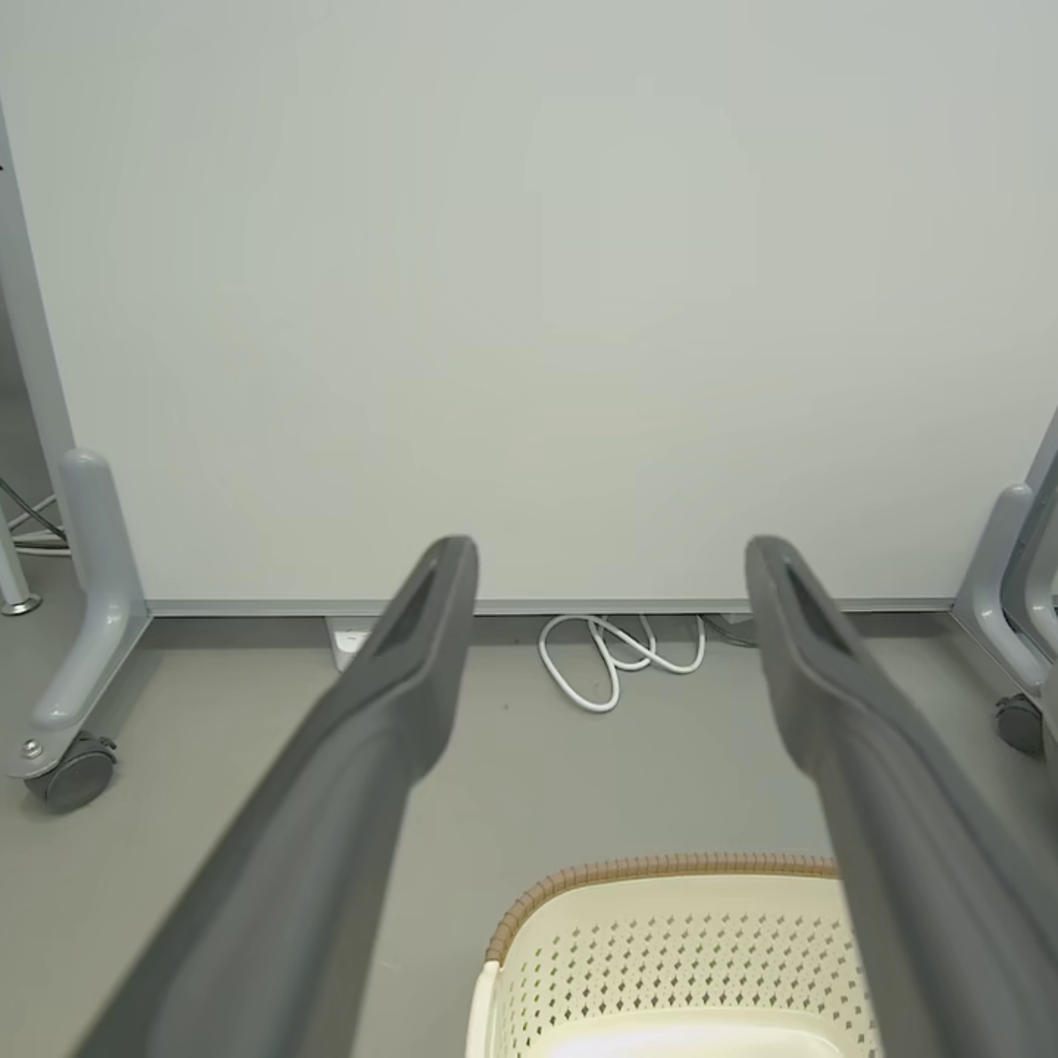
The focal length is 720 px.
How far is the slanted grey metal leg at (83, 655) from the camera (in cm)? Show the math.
Actual size ≈ 23.4 cm
Edges: (66, 756), (114, 483)
Size in the image = √((114 − 66)² + (756 − 483)²) = 277 px
Depth = focal length × actual size ÷ size in the image = 720 × 23.4 ÷ 277 = 60.8 cm
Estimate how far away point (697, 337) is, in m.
0.65
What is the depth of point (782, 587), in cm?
8.5
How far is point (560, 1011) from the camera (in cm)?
46.2
